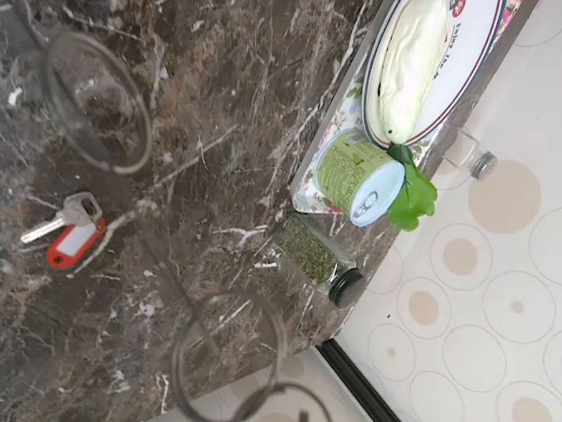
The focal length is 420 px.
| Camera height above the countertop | 0.258 m |
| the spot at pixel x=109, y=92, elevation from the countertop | 0.000 m |
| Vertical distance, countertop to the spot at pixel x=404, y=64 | 0.041 m |
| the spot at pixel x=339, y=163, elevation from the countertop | 0.028 m |
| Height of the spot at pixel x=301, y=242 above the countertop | 0.033 m |
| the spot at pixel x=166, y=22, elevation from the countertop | 0.000 m |
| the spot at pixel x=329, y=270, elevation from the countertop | 0.079 m |
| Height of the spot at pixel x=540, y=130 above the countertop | 0.079 m |
